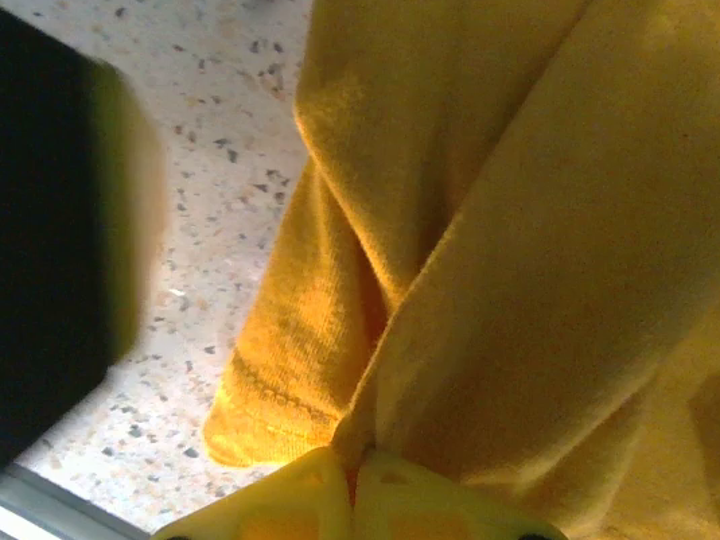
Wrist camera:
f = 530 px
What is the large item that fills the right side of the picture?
It is a piece of fabric with a stitched hem, likely a garment such as a t-shirt.
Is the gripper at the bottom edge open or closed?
The gripper is closed, or very nearly so, with its fingertips together on the fabric.
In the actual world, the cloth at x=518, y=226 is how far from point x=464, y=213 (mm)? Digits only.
9
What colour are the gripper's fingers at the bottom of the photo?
Yellow
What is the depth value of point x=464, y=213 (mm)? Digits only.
83
